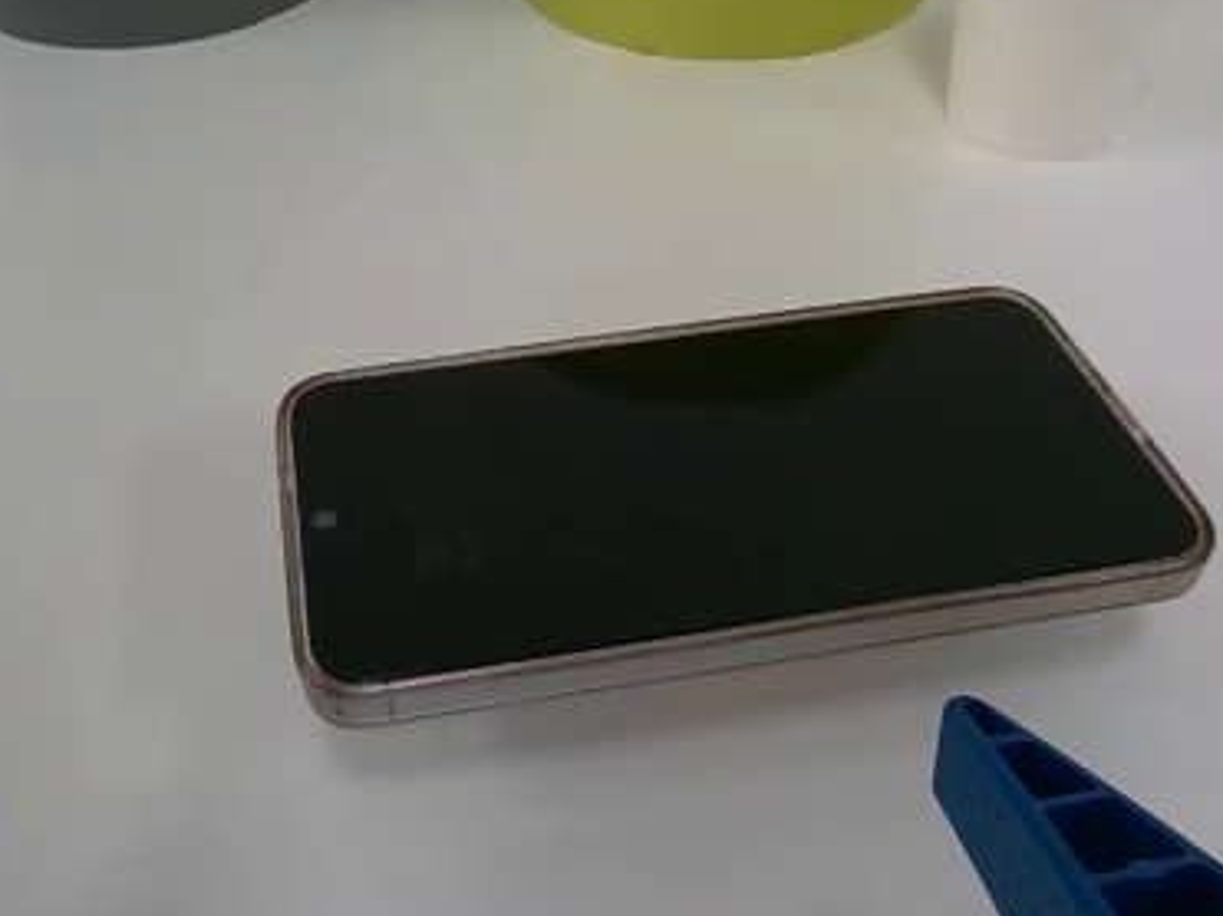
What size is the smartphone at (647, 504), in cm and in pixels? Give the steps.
Physical span: about 16.3 cm
Edges: (287, 560), (1137, 428)
Span in pixels = sqrt((1137 - 287)^2 + (560 - 428)^2) = 860 px
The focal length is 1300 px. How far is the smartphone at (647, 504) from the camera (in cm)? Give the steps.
Distance = focal length * physical span / span in pixels = 1300 * 16.3 / 860 = 24.6 cm
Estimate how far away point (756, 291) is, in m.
0.344
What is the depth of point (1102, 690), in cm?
24.6
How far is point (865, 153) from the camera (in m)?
0.394
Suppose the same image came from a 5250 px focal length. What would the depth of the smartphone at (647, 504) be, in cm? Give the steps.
Distance = focal length * physical span / span in pixels = 5250 * 16.3 / 860 = 99.5 cm
